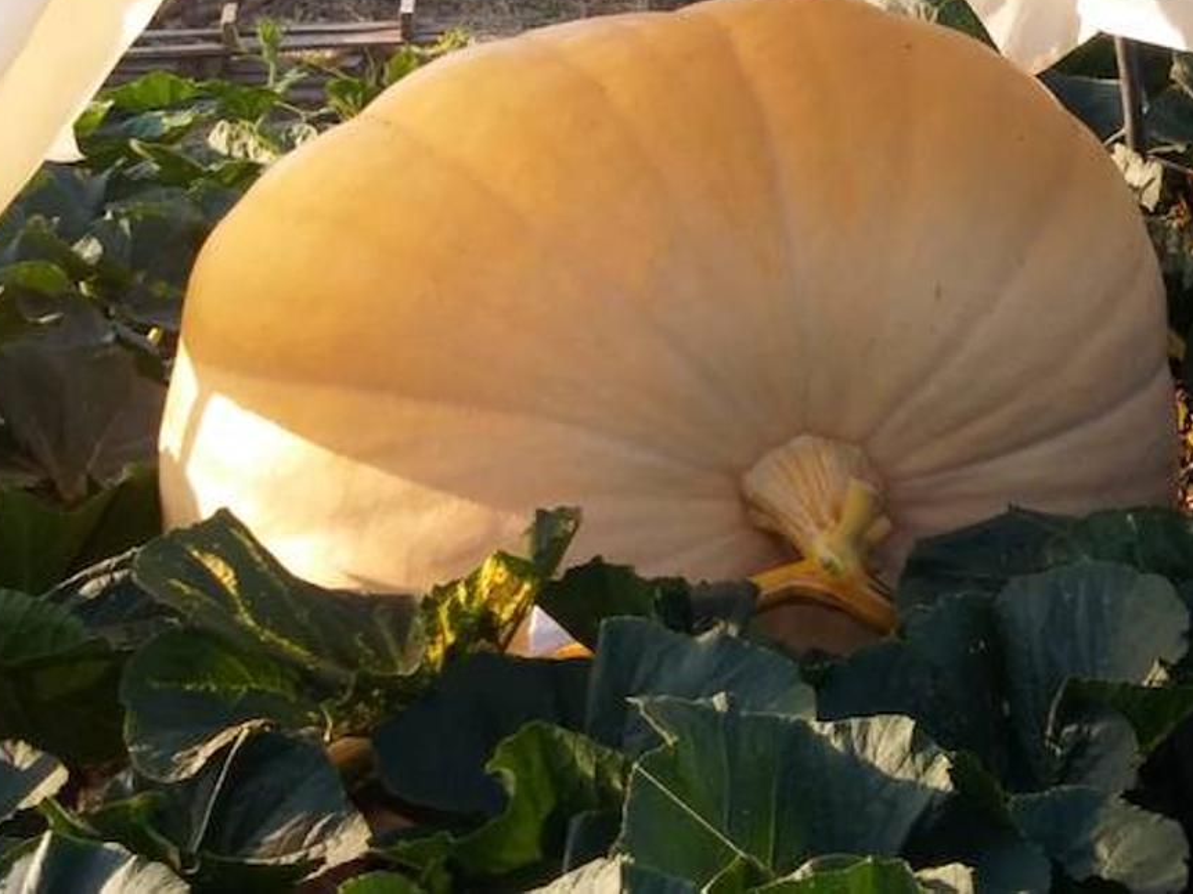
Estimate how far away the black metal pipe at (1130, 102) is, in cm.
234.6
